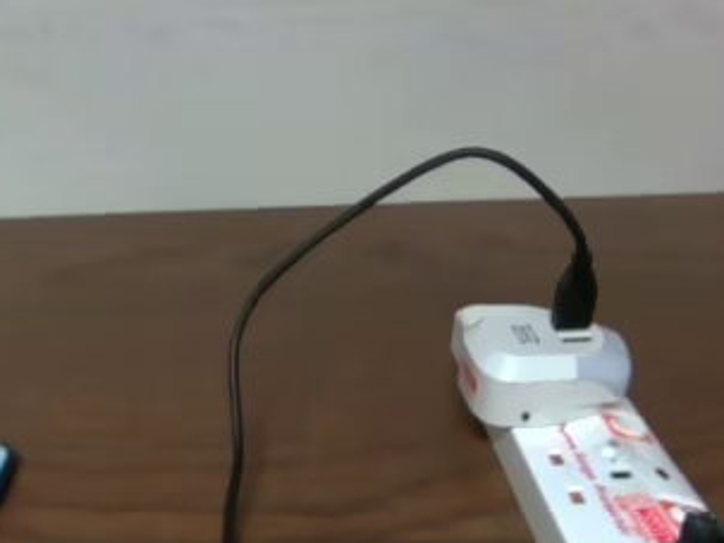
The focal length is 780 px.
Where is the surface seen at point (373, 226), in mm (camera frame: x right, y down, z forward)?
(7, -33, 589)

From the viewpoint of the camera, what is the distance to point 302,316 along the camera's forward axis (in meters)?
0.470

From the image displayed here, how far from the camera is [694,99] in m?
0.616

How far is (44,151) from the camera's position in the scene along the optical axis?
56.6 centimetres

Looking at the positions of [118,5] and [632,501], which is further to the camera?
[118,5]

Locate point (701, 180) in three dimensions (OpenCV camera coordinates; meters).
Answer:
(0.258, -0.068, 0.646)

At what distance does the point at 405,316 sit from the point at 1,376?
9.32 inches

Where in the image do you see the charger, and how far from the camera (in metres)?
(237,426), 0.369 metres

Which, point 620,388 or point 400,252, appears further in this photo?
point 400,252

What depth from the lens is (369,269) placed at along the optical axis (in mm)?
527

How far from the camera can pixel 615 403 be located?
1.191ft

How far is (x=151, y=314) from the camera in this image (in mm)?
466

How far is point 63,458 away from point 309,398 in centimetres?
12.7

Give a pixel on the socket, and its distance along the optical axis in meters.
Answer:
(598,515), 0.299 meters

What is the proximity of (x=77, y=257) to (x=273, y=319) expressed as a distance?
167 millimetres

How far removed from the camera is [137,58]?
1.793 feet

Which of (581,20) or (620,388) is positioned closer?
(620,388)

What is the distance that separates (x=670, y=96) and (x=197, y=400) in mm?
424

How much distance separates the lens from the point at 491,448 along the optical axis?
14.63 inches
